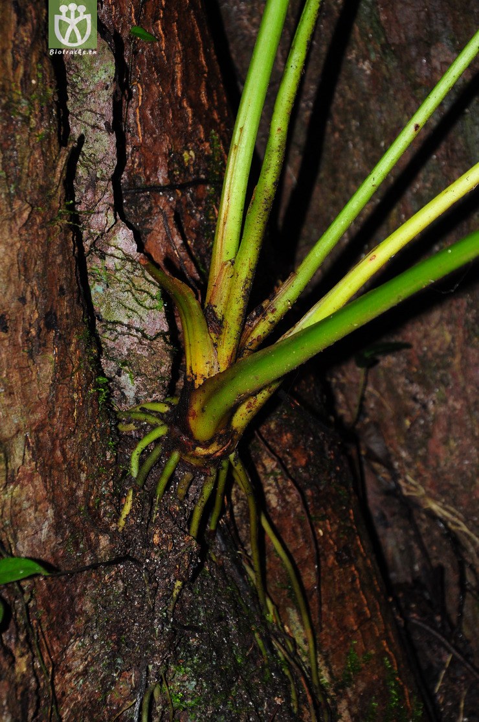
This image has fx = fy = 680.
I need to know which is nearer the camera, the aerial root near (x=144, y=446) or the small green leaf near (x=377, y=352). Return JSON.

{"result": "aerial root"}

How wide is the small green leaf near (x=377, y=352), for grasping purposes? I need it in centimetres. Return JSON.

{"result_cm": 1.8}

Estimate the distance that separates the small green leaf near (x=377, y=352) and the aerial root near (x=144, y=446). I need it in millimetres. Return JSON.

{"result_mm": 294}

